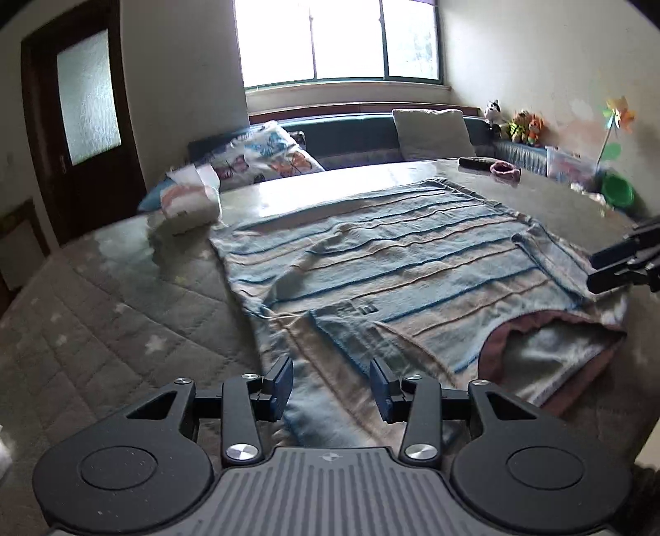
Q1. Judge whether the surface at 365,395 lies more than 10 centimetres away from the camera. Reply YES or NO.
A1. YES

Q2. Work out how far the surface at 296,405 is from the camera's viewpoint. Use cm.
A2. 17.4 centimetres

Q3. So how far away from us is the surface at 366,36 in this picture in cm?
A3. 214.4 centimetres

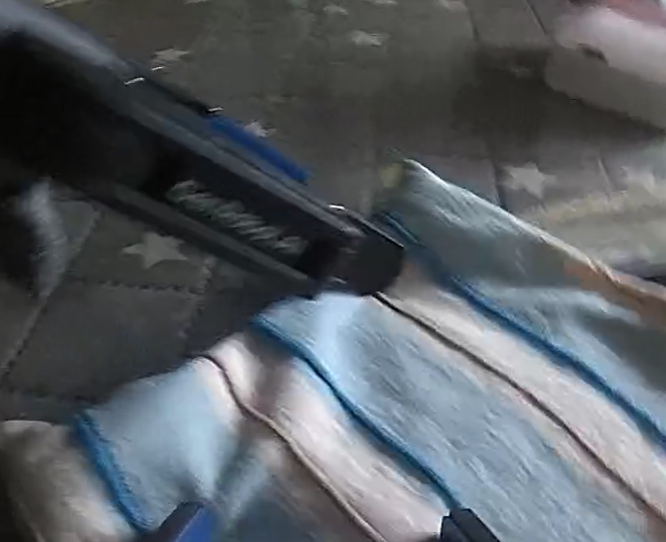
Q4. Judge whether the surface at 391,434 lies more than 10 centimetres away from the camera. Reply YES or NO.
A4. YES

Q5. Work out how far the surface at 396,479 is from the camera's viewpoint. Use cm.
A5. 17.7 centimetres

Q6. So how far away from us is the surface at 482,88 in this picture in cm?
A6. 40.6 centimetres

